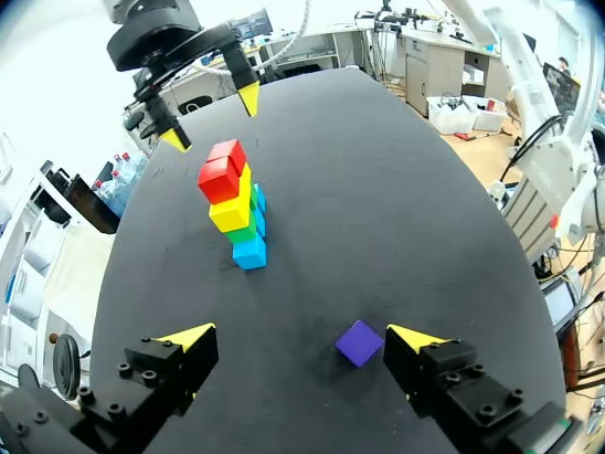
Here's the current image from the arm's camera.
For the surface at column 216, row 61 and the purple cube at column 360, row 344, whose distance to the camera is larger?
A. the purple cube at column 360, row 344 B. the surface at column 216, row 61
B
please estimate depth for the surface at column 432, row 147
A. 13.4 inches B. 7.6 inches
A
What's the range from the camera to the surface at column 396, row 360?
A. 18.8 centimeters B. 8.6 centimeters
B
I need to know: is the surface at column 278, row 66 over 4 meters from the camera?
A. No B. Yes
A
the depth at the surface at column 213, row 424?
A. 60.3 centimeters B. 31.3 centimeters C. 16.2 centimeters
C
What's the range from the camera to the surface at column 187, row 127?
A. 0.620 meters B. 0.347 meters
A
